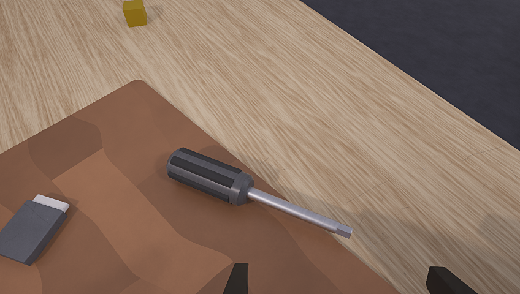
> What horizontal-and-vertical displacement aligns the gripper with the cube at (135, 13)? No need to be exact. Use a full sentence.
Aligning the claw with the cube at (135, 13) in the gripper's frame takes 0.19 meters to the left and 0.13 meters up.
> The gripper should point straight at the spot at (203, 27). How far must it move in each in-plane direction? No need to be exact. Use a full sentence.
Depth aside, aligning with the spot at (203, 27) needs a move of 0.10 meters to the left and 0.11 meters up.
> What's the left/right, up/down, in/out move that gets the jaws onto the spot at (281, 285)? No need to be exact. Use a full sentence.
Your fingertips get to the spot at (281, 285) if you move the hand 0.02 meters to the left, 0.06 meters down and 0.06 meters forward.
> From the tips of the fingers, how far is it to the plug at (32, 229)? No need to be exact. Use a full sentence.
Distance from the claw tips to the plug at (32, 229) is estimated at 0.22 meters.
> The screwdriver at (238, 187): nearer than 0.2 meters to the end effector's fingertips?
Yep.
